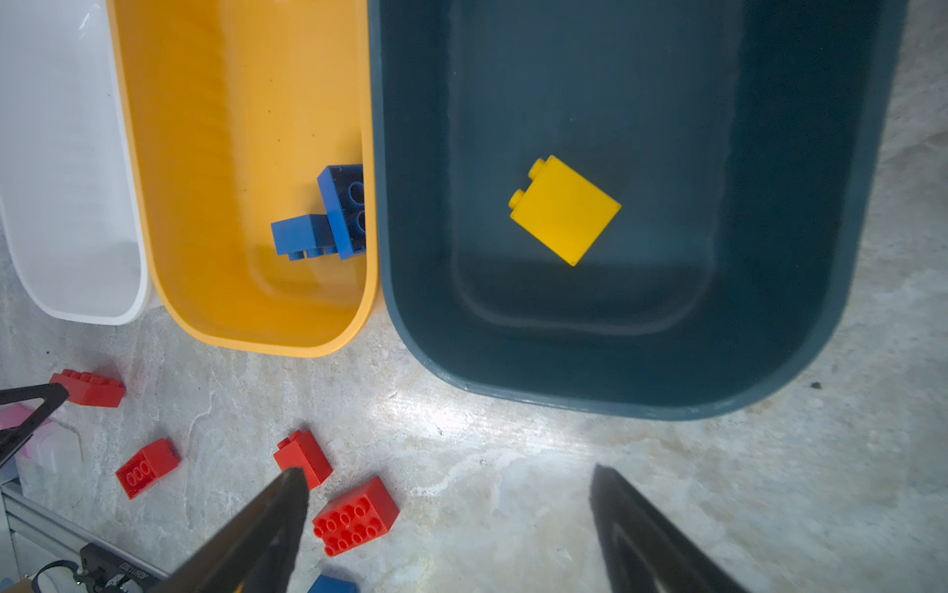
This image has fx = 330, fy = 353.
Q: Sideways adjustment for the small blue plastic brick near [340, 178]? Give it in millimeters. Leave out the unit. Use signs: + is left.
A: 59
Q: Sideways adjustment for the yellow brick near [564, 211]? Give it in millimeters. Leave out the unit. Count left as positive.
A: -55
Q: Sideways adjustment for the yellow tub near [245, 77]? Give it in millimeters. Leave out the unit. Count left as positive.
A: 141
Q: How far in front of the tool tip does the yellow brick near [564, 211] sit along the tool axis, ignoring sideways offset? Give it in millimeters. Leave out the unit.
A: 92
Q: What's the remaining forward stroke to the yellow tub near [245, 77]? Give it in millimeters. Leave out the unit.
A: 214
Q: Approach-axis distance from fingertips to the small blue plastic brick near [340, 178], please. Give it in millimeters. Leave out the unit.
A: 136
